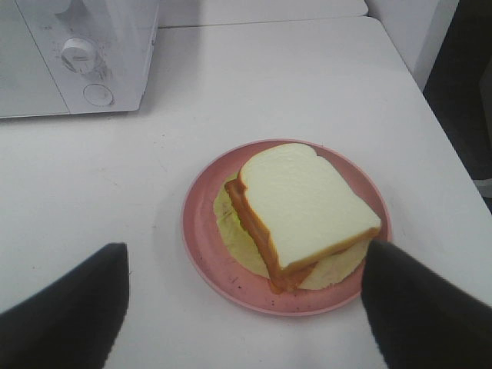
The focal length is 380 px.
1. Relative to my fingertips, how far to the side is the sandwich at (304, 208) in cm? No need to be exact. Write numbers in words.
Six centimetres to the right
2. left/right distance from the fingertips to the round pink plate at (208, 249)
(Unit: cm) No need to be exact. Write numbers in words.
Three centimetres to the left
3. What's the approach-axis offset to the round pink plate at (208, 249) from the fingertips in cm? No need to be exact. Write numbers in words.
Twenty-four centimetres
